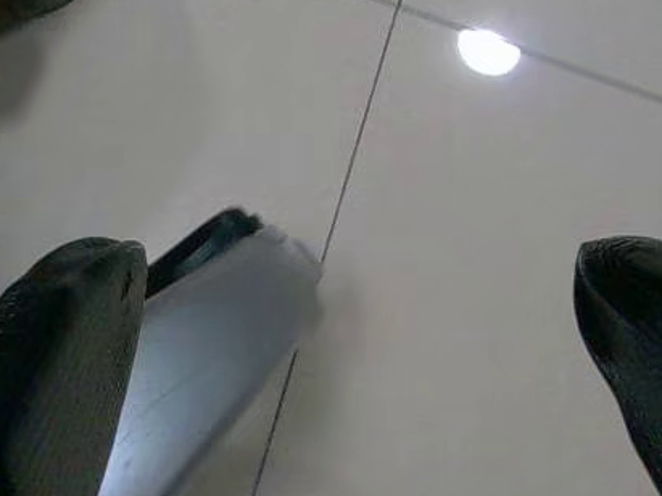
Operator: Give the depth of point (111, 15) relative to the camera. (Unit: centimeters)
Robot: 63.8cm
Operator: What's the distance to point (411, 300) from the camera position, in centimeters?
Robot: 65.6cm
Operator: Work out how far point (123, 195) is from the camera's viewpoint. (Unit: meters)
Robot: 0.630m
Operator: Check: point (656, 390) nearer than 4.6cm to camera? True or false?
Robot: false
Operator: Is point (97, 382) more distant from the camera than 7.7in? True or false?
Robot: false
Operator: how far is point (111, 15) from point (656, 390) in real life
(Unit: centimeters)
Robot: 66.3cm
